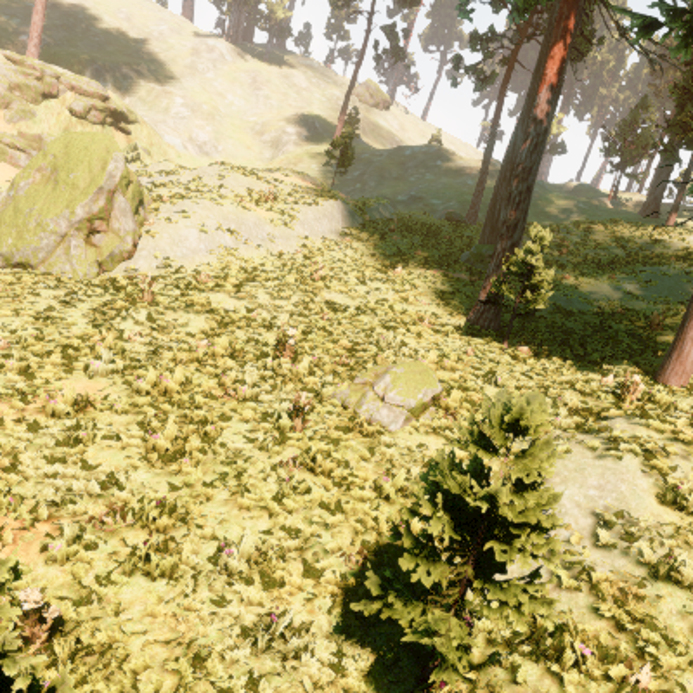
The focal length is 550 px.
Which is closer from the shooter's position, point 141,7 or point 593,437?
point 593,437

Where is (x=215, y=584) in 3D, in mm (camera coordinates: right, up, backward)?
(-1591, -2954, -6829)

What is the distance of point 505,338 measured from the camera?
16.2m

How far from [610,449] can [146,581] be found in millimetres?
7793

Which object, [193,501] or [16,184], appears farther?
[16,184]

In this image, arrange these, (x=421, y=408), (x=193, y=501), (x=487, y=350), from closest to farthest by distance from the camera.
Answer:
(x=193, y=501) → (x=421, y=408) → (x=487, y=350)

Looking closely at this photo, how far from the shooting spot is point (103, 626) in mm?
6078

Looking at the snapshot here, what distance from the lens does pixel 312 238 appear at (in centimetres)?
2486

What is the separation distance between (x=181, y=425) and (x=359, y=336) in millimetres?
6503

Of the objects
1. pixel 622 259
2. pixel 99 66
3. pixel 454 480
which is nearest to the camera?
pixel 454 480

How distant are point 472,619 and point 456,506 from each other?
252cm

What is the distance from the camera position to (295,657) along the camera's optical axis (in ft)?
19.8

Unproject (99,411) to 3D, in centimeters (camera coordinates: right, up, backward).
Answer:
(-435, -119, -1017)

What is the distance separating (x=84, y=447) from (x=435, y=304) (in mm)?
12696

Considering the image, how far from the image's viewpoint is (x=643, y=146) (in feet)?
145

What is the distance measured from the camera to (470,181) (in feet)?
152

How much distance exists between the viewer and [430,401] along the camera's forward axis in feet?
36.6

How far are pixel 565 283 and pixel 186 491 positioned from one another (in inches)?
753

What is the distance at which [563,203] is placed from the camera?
4137cm

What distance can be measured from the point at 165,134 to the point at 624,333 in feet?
147

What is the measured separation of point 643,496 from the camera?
28.0 feet

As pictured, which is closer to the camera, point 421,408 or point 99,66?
point 421,408

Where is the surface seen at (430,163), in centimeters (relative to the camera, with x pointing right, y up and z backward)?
(781, 1646, -5083)
